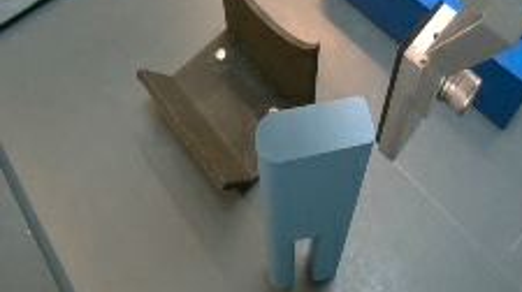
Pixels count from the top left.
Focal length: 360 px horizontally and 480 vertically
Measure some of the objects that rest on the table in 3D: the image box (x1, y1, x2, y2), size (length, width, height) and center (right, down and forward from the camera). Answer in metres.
1. light blue block: [255, 97, 376, 290]; [0.051, 0.022, 0.151]; [0.028, 0.029, 0.223] m

